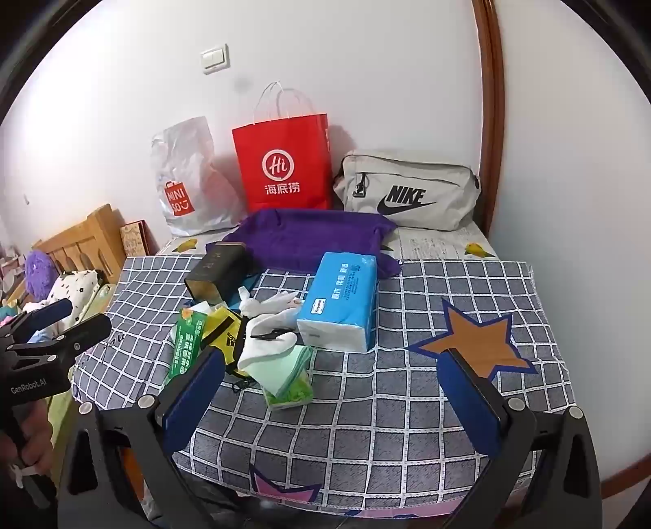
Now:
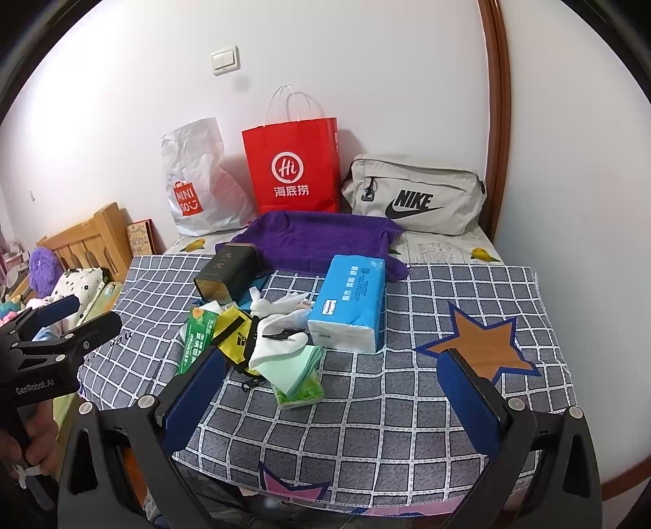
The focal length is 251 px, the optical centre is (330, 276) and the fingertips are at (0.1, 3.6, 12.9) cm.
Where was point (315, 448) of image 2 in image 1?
[305, 450]
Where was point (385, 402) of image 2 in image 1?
[376, 402]
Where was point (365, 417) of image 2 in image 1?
[356, 418]
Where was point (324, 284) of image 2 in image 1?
[314, 282]
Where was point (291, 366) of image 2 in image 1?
[280, 366]
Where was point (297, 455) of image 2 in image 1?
[287, 457]
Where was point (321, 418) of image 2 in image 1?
[311, 419]
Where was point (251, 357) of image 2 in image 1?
[240, 358]
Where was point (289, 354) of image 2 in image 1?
[278, 354]
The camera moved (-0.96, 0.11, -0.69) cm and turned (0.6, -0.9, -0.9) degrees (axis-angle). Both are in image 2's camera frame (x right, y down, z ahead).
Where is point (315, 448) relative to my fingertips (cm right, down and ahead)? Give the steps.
In image 1: (305, 450)
Lens distortion: too large to triangulate
Estimated depth ≈ 22.4 cm
Right of the camera ≈ -1.7 cm
Down from the camera ≈ 18.4 cm
Offset = (right, down, depth) - fingertips = (-1.7, 18.4, 22.4) - (0.1, 3.6, 12.9) = (-1.8, 14.8, 9.5) cm
Would closing now pinch that exact spot? no
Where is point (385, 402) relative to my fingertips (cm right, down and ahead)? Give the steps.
In image 1: (376, 402)
Lens distortion: too large to triangulate
Estimated depth ≈ 25.5 cm
Right of the camera ≈ 6.2 cm
Down from the camera ≈ 14.2 cm
Offset = (right, down, depth) - fingertips = (6.2, 14.2, 25.5) - (0.1, 3.6, 12.9) = (6.1, 10.6, 12.6) cm
Would closing now pinch that exact spot? no
